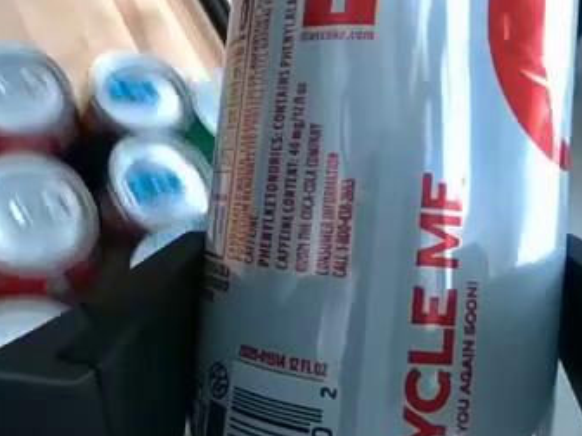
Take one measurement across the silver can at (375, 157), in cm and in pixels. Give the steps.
Physical size ≈ 5.4 cm
Edge pixels: (217, 146), (567, 172)
Size in pixels = √((567 - 217)² + (172 - 146)²) = 351 px
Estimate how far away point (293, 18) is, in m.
0.081
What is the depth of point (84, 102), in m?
0.294
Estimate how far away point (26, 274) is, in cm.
23.4
